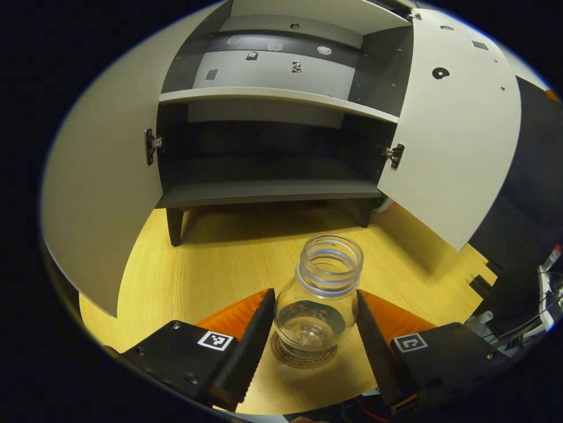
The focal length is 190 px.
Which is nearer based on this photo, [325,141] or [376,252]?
[376,252]

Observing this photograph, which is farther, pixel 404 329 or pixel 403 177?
pixel 403 177

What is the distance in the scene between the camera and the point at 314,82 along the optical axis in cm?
42.4

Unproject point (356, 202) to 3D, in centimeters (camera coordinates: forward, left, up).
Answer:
(42.4, -17.9, 2.6)

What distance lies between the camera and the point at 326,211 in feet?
1.567

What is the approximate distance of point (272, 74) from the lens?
39.5 centimetres

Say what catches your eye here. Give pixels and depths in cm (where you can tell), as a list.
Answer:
- wooden table (223,258): 32.8 cm
- bottle (315,302): 10.6 cm
- coaster (301,352)
- cabinet (270,147): 50.1 cm

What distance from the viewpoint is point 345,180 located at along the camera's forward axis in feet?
1.230

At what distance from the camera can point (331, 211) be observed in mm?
479

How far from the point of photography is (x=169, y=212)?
0.304 meters

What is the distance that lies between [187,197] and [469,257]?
697 millimetres

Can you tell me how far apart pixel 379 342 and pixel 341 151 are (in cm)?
53.1

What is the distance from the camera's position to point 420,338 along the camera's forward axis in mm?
50

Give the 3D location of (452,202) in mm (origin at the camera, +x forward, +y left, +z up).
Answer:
(191, -249, 16)

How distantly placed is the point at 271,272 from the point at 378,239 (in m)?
0.258

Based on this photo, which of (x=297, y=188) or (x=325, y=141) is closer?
(x=297, y=188)

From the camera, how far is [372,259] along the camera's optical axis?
0.335 meters

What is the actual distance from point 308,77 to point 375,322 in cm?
61.5
